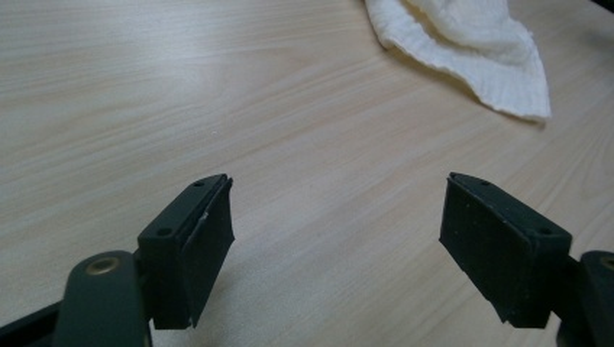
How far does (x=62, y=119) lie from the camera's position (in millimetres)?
140

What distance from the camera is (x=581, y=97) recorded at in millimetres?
269

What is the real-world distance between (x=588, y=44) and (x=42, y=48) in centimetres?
49.6

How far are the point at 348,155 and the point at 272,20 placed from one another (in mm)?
125

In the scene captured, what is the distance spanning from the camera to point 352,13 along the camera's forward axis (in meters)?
0.26

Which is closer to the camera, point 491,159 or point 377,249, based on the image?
point 377,249

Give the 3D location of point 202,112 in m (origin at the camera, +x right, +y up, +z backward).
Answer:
(-0.053, 0.031, -0.162)

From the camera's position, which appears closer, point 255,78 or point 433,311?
point 433,311

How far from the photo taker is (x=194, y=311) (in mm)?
70

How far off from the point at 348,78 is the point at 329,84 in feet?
0.06

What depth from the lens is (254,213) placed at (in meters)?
0.14

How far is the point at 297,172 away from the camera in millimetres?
153

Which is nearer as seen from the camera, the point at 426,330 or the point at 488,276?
the point at 488,276

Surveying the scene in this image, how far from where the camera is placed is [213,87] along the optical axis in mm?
173

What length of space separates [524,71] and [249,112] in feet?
0.81

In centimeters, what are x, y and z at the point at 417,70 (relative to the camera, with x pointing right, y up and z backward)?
(8.3, 7.7, -23.2)

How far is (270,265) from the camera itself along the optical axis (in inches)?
4.88
